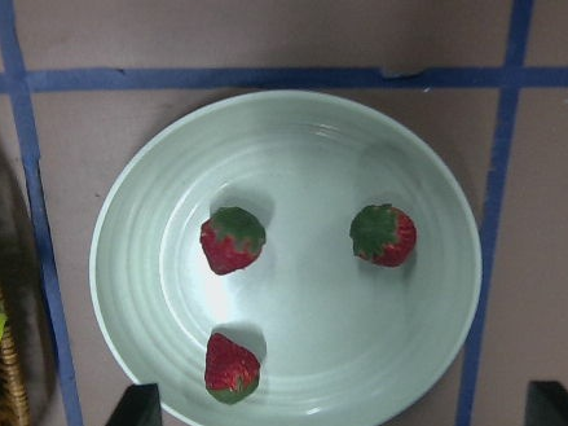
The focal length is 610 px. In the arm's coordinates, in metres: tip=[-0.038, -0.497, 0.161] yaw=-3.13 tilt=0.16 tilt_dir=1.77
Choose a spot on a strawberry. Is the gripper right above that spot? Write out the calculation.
Strawberry: pixel (382, 232)
Going straight down, the gripper lands at: (317, 208)
Gap right in the image ≈ 0.030 m
Gap up in the image ≈ -0.005 m
Image right, in the arm's axes = (cos(yaw), sin(yaw)) = (cos(-3.13), sin(-3.13)) = (-1.000, -0.012)
Image up, in the arm's axes = (-sin(yaw), cos(yaw)) = (0.012, -1.000)
Move = gap right × image right + gap up × image up = 0.030 × (-1.000, -0.012) + (-0.005) × (0.012, -1.000) = (-0.030, 0.005) m
Goal = tip + move = (-0.038, -0.497) + (-0.030, 0.005) = (-0.068, -0.492) m
Length of the move = √((-0.030)² + 0.005²) = 0.030 m
Lined up (within 0.02 m)? 0.030 ≥ 0.02, so no
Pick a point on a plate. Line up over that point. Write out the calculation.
Plate: pixel (353, 338)
Going straight down, the gripper lands at: (317, 208)
Gap right in the image ≈ 0.019 m
Gap up in the image ≈ -0.078 m
Image right, in the arm's axes = (cos(yaw), sin(yaw)) = (cos(-3.13), sin(-3.13)) = (-1.000, -0.012)
Image up, in the arm's axes = (-sin(yaw), cos(yaw)) = (0.012, -1.000)
Move = gap right × image right + gap up × image up = 0.019 × (-1.000, -0.012) + (-0.078) × (0.012, -1.000) = (-0.020, 0.078) m
Goal = tip + move = (-0.038, -0.497) + (-0.020, 0.078) = (-0.058, -0.419) m
Length of the move = √((-0.020)² + 0.078²) = 0.081 m
Lined up to begin with (within 0.02 m)? 0.081 ≥ 0.02, so no
